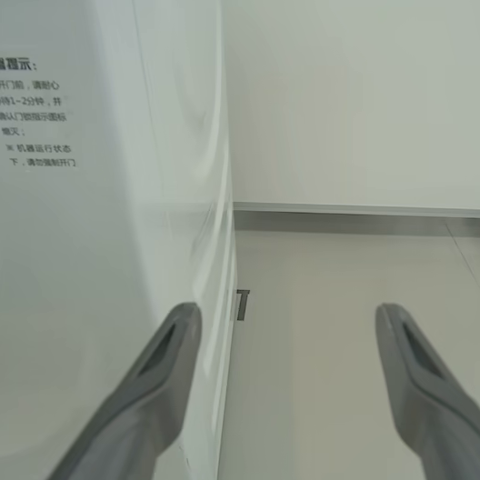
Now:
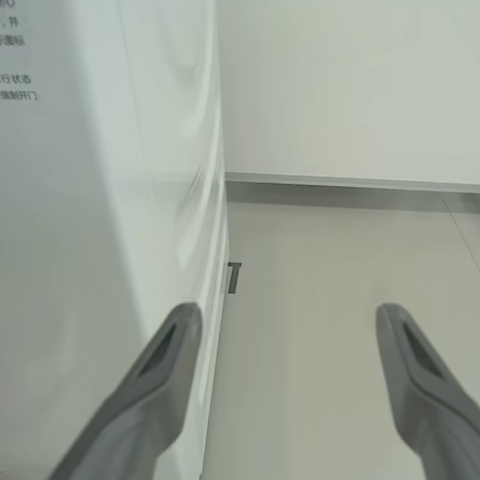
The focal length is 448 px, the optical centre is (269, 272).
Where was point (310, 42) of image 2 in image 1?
[312, 78]
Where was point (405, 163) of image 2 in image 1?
[407, 190]
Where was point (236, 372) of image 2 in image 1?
[246, 398]
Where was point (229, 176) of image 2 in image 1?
[237, 206]
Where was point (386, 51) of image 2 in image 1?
[386, 85]
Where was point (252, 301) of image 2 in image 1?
[261, 327]
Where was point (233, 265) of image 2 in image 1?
[241, 293]
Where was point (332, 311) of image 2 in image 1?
[339, 336]
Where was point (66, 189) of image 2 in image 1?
[98, 241]
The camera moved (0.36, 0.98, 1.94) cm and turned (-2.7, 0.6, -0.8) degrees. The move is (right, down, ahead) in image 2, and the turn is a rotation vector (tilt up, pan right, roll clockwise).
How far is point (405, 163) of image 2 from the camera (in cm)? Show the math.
In image 1: (407, 190)
Lens distortion: small
Without the rotation = (407, 190) rotated by (2.7, -0.6, 0.8) degrees = (404, 170)
Parallax in y = 170 - 163 = 7 px, too small to triangulate
Estimated depth ≈ 83.7 cm
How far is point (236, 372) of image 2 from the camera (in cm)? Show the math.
In image 1: (246, 398)
Lens distortion: small
Without the rotation = (246, 398) rotated by (2.7, -0.6, 0.8) degrees = (240, 375)
Parallax in x = 240 - 236 = 4 px, too small to triangulate
Estimated depth ≈ 58.1 cm
